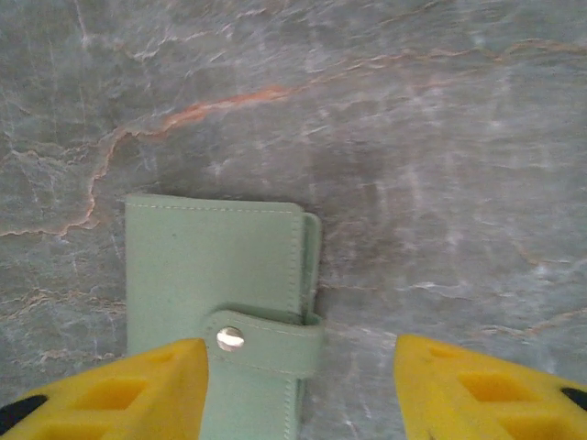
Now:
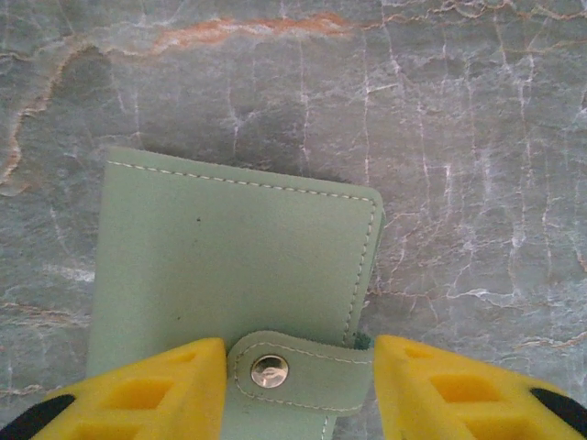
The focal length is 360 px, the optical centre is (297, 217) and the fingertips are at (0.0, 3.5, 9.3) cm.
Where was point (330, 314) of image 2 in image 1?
[274, 298]
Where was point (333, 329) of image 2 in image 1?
[279, 309]
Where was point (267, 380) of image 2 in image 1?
[229, 346]
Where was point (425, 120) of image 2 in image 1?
[353, 149]
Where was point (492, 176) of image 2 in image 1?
[420, 186]
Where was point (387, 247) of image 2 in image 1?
[338, 250]
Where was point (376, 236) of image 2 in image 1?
[302, 238]
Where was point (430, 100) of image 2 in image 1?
[355, 133]
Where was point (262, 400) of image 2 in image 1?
[228, 361]
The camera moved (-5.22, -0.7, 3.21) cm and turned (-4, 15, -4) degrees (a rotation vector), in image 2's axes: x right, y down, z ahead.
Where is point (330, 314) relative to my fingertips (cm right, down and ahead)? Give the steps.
Match in image 1: (274, 298)
Lens distortion: small
Without the rotation = (274, 298) rotated by (4, -15, 4) degrees = (171, 270)
Parallax in x = 171 - 330 = -159 px
Pixels from centre = 171 - 297 = -126 px
Depth = (focal length * move right - pixels from centre * move ahead) / parallax = (360 * (-5.22) - (-126) * 3.21) / (-159) = (-1879.2 - (-404.46)) / (-159) = -1474.74 / (-159) = 9.3 cm
Right of the camera = (x - centre x) * depth / focal length = (330 - 297) * 9.3 / 360 = 0.9 cm
Down from the camera = (y - centre y) * depth / focal length = (314 - 217) * 9.3 / 360 = 2.5 cm
Offset = (right, down, depth) - fingertips = (0.9, 2.5, 9.3) - (0.0, 3.5, 9.3) = (0.9, -1.0, 0.0) cm
Between the fingers? yes
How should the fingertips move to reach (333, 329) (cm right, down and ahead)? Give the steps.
Match in image 1: (279, 309)
Lens distortion: small
Without the rotation = (279, 309) rotated by (4, -15, 4) degrees = (176, 282)
Parallax in x = 176 - 333 = -157 px
Pixels from centre = 176 - 297 = -121 px
Depth = (focal length * move right - pixels from centre * move ahead) / parallax = (360 * (-5.22) - (-121) * 3.21) / (-157) = (-1879.2 - (-388.41)) / (-157) = -1490.79 / (-157) = 9.5 cm
Right of the camera = (x - centre x) * depth / focal length = (333 - 297) * 9.5 / 360 = 0.9 cm
Down from the camera = (y - centre y) * depth / focal length = (329 - 217) * 9.5 / 360 = 3.0 cm
Offset = (right, down, depth) - fingertips = (0.9, 3.0, 9.5) - (0.0, 3.5, 9.3) = (0.9, -0.5, 0.2) cm
Between the fingers? yes
